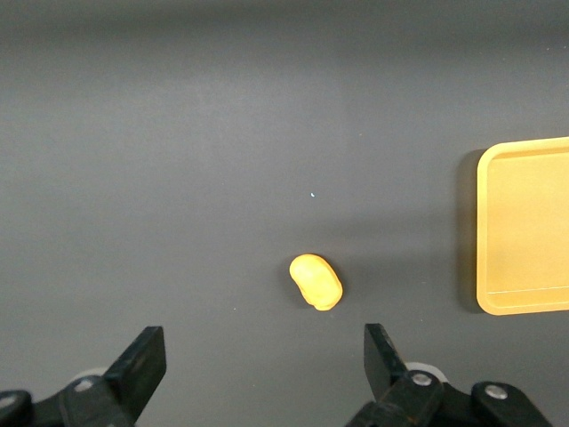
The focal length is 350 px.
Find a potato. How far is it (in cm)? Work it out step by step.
Position in the image: (317, 282)
Edges: (301, 256), (333, 307)
Size in the image = sqrt((333 - 301)^2 + (307 - 256)^2) = 60 px
Physical size: about 8.9 cm
Depth = focal length * physical size / size in the image = 350 * 8.9 / 60 = 51.9 cm
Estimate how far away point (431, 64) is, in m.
0.50
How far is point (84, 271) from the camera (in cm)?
55.8
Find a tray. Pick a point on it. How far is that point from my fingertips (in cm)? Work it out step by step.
Where the fingertips would meet: pixel (265, 347), depth: about 16.4 cm
Tray: pixel (525, 222), depth: about 52.9 cm
Forward = object depth - fingertip depth = 52.9 - 16.4 = 36.5 cm
Right of the fingertips: about 38.0 cm
Down from the fingertips: about -5.4 cm
Distance = sqrt(forward^2 + right^2 + down^2) = sqrt(36.5^2 + 38.0^2 + (-5.4)^2) = 53.0 cm
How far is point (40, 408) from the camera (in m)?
0.10
